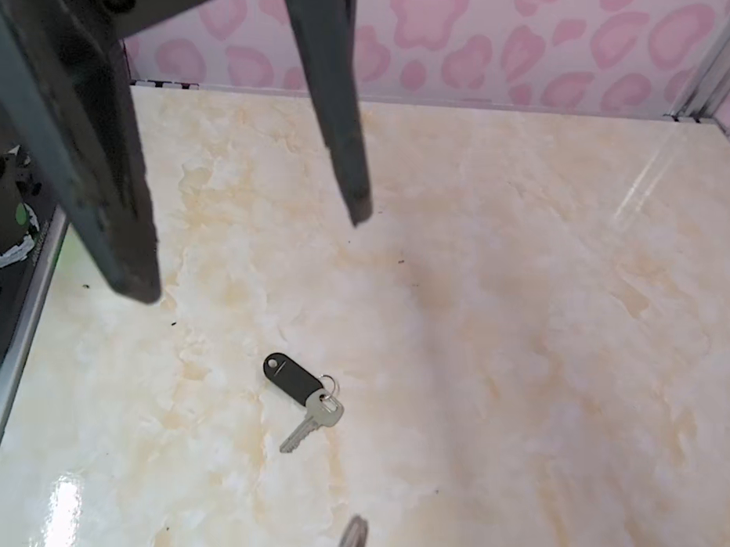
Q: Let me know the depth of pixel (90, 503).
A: ~290 mm
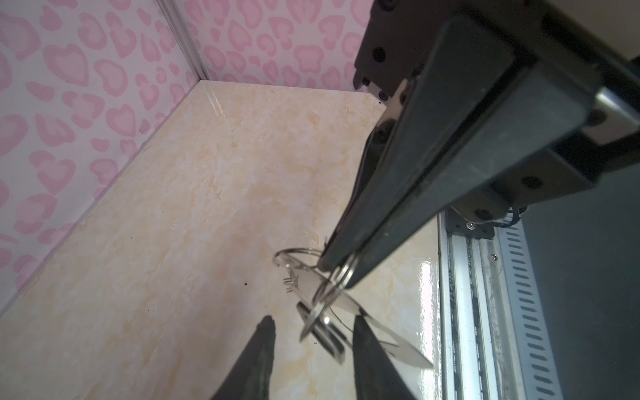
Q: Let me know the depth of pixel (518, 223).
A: ~382 mm
